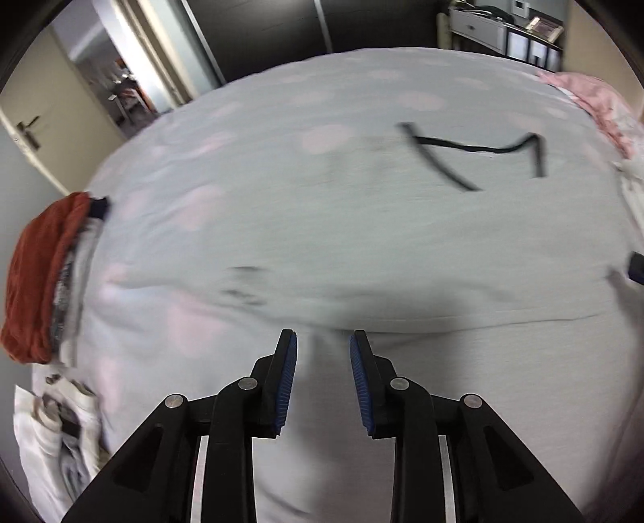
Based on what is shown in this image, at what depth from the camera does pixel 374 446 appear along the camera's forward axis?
0.453 feet

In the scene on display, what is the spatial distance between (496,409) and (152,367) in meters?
0.312

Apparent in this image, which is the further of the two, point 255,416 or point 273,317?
point 273,317

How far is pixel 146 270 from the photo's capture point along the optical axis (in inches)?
10.10

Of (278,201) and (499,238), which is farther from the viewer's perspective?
(278,201)

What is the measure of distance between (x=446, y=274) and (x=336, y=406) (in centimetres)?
13.3

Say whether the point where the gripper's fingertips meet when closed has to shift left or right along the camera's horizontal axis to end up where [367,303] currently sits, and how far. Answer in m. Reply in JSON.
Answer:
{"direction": "right", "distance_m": 0.036}

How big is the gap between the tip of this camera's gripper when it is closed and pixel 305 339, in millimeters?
58

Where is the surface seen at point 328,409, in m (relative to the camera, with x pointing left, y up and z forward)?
(-0.006, -0.098, 0.157)

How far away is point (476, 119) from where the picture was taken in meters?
0.267

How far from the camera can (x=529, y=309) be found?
0.493 ft

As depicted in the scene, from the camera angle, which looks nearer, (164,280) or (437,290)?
(437,290)

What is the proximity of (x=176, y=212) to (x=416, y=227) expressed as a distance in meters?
0.296

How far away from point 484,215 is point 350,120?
0.741ft

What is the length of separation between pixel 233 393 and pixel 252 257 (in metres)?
0.167

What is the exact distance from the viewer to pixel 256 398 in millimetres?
74

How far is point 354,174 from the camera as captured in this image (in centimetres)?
25.0

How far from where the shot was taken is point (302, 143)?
29.8 centimetres

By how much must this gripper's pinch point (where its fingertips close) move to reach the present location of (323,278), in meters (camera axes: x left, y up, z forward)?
(-0.003, 0.029, 0.073)

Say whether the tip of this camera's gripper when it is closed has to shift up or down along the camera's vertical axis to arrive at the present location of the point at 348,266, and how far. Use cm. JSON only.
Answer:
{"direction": "up", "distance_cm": 3.9}

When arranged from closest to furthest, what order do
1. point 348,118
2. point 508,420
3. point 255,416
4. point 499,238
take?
point 255,416, point 508,420, point 499,238, point 348,118

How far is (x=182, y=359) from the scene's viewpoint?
197 mm

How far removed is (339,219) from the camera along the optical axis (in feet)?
0.742

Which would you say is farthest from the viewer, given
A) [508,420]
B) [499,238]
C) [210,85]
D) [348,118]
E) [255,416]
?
[210,85]

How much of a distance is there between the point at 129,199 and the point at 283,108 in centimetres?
33.9

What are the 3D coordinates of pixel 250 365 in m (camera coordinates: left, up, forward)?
(0.056, -0.075, 0.184)

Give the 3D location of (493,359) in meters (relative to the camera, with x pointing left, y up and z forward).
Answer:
(-0.131, -0.066, 0.144)
